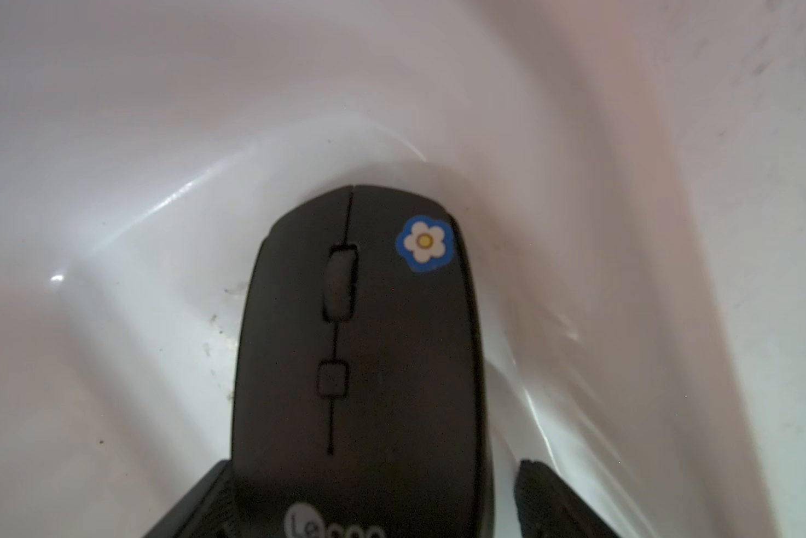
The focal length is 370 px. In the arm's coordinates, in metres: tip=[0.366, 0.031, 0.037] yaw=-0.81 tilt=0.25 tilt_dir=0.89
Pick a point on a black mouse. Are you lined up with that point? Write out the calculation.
Black mouse: pixel (411, 537)
Where the gripper would land: (379, 483)
Gap right in the picture: about 0.007 m
Gap up in the picture: about 0.011 m (measured parallel to the ground, though from here the point appears below the landing spot)
Picture right, in the arm's axes = (cos(yaw), sin(yaw)) = (cos(-0.81), sin(-0.81)) = (0.689, -0.724)
Picture up, in the arm's axes = (-sin(yaw), cos(yaw)) = (0.724, 0.689)
Move = gap right * picture right + gap up * picture up = 0.007 * (0.689, -0.724) + 0.011 * (0.724, 0.689) = (0.013, 0.003) m
Target = tip + move = (0.366, 0.031) + (0.013, 0.003) = (0.379, 0.034) m
Distance to move = sqrt(0.013^2 + 0.003^2) = 0.013 m
Lined up (within 0.02 m)? 0.013 < 0.02, so yes
